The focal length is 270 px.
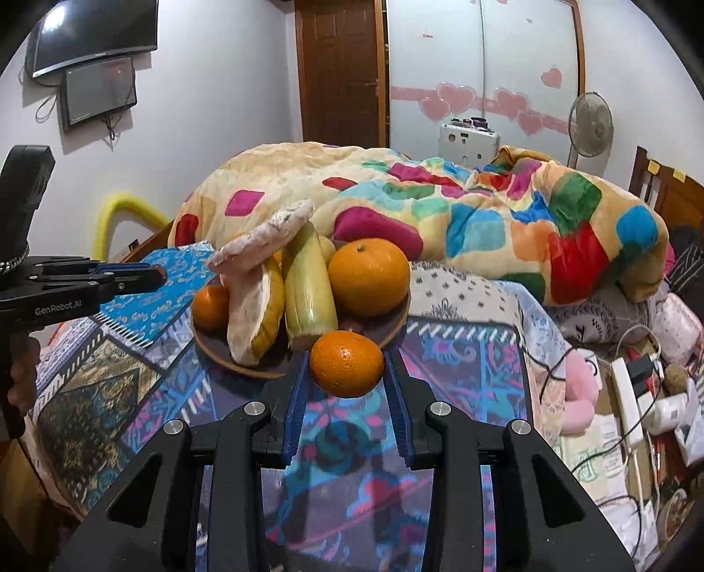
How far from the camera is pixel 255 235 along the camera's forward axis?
0.555 ft

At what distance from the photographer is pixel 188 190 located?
137.1 cm

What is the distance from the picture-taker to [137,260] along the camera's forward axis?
0.57m

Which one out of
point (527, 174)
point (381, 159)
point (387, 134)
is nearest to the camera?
point (527, 174)

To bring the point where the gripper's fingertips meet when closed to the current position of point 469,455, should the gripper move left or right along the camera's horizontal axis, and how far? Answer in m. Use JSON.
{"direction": "right", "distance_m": 0.030}

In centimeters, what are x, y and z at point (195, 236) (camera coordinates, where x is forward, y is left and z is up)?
(64.1, 39.6, 14.8)

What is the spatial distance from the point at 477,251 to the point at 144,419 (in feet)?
1.65

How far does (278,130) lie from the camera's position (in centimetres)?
216.8

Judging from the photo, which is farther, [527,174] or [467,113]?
[467,113]

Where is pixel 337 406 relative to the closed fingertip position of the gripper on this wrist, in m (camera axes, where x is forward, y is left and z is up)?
(0.036, 0.005, -0.037)

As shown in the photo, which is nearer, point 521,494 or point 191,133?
point 521,494

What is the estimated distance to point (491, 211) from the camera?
48.9 centimetres

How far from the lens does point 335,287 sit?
0.20 m

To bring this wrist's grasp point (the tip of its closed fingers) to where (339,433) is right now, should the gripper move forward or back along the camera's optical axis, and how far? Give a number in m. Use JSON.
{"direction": "forward", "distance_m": 0.021}

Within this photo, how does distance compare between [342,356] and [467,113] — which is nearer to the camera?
[342,356]

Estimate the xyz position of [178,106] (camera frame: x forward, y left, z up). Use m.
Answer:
(1.068, 0.948, 1.062)

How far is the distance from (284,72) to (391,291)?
280.9 centimetres

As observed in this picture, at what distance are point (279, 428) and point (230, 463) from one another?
0.066 feet

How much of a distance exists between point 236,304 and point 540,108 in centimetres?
217.5

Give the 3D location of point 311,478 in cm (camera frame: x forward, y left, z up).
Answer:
(12.6, 1.8, -10.5)

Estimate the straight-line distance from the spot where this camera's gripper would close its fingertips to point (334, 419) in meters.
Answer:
0.05

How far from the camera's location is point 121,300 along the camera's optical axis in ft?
0.89

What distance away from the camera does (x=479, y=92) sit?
131.1 cm

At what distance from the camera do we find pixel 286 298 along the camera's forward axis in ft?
0.60

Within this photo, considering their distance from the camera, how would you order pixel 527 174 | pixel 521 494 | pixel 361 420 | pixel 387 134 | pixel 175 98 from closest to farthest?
pixel 521 494 → pixel 361 420 → pixel 527 174 → pixel 175 98 → pixel 387 134

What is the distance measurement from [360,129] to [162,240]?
2.21 m

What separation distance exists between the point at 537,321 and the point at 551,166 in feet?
1.49
